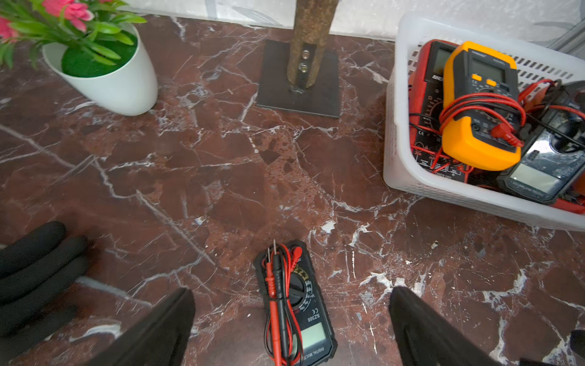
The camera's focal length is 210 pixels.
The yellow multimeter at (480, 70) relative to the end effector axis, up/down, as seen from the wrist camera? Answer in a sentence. For the arm to point straight at the yellow multimeter at (480, 70), its up/down shift in the gripper's own frame is 8.9 cm up.
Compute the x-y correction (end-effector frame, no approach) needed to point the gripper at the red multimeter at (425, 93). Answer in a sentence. The sideways and vertical offset from the gripper's axis to the red multimeter at (425, 93) is 17.5 cm right and 6.4 cm up.
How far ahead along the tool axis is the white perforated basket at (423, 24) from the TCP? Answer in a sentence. Projected onto the approach axis, the distance from the fingertips to the white perforated basket comes to 31.2 cm.
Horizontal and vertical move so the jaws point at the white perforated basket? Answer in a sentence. Relative to where the gripper currently aims, the white perforated basket lies 20.0 cm right and 14.6 cm up.
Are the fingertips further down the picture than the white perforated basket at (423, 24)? Yes.
